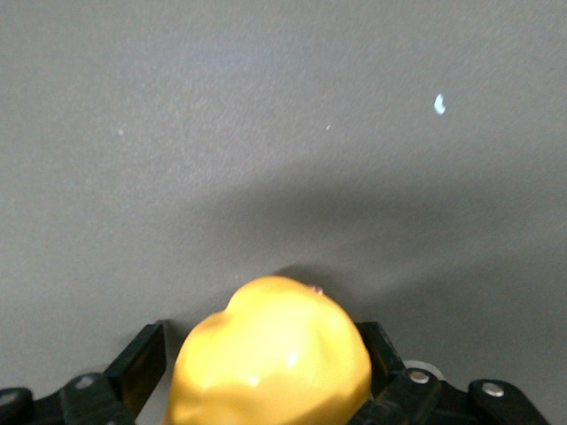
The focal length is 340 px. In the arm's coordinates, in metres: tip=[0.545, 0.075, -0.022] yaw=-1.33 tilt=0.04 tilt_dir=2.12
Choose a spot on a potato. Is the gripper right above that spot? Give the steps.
Potato: pixel (270, 354)
Going straight down, the gripper lands at: (264, 345)
Offset right in the picture ~ 0.007 m
Offset up in the picture ~ 0.022 m, after correcting for the viewing angle (in raw pixels, the point is below the landing spot)
Picture right, in the arm's axes = (cos(yaw), sin(yaw)) = (cos(-1.33), sin(-1.33)) = (0.238, -0.971)
Picture up, in the arm's axes = (-sin(yaw), cos(yaw)) = (0.971, 0.238)
Move = offset right * picture right + offset up * picture up = 0.007 * (0.238, -0.971) + 0.022 * (0.971, 0.238) = (0.023, -0.002) m
New position = tip + move = (0.545, 0.075) + (0.023, -0.002) = (0.568, 0.073) m
Length of the move = sqrt(0.023**2 + (-0.002)**2) = 0.023 m
Lined up (within 0.02 m)? 0.023 >= 0.02, so no
